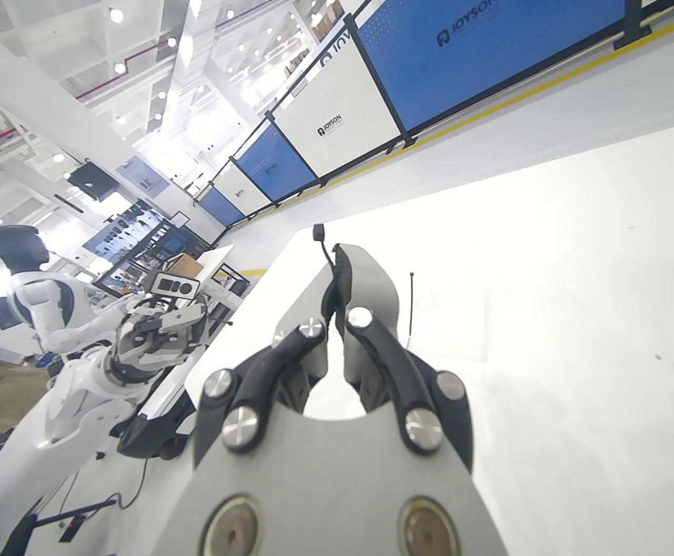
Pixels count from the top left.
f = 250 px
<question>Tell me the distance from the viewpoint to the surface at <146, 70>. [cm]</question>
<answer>434.9</answer>
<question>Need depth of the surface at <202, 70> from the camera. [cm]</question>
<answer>457.6</answer>
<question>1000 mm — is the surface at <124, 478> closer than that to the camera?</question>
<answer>no</answer>
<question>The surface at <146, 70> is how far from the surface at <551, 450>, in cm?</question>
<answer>678.3</answer>
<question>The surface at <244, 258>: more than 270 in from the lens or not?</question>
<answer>no</answer>
